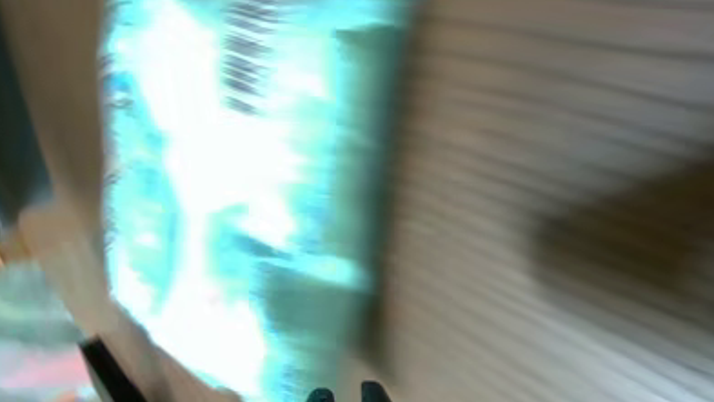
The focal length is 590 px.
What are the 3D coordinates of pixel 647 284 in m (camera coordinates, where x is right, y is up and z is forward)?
(0.042, -0.012, 0.086)

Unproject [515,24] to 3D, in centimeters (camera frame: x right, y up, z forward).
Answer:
(2.3, 2.6, 8.8)

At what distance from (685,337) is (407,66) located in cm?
6.2

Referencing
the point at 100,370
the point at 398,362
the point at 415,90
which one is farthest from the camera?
the point at 100,370

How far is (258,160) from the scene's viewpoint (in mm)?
143

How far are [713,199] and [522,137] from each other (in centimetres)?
2.8

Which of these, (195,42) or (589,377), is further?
(195,42)

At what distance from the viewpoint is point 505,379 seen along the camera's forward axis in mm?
116

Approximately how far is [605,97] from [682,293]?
29 mm

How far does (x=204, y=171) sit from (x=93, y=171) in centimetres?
20.7

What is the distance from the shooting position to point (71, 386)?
0.995 metres

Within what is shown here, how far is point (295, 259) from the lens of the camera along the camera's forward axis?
0.149 m

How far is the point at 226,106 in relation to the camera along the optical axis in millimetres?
145

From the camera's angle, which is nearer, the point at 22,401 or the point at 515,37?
the point at 515,37

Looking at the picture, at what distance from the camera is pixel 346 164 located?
0.409 ft

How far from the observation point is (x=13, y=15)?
1.196 feet

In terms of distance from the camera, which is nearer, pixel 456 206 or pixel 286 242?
pixel 456 206

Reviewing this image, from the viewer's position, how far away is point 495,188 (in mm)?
102

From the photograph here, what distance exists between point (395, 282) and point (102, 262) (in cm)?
34.8

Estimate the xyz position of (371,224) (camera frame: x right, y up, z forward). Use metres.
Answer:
(0.003, -0.005, 0.132)

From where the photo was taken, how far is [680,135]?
0.075 meters

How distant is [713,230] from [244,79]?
97mm

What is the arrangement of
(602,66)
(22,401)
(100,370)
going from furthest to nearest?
(22,401) → (100,370) → (602,66)
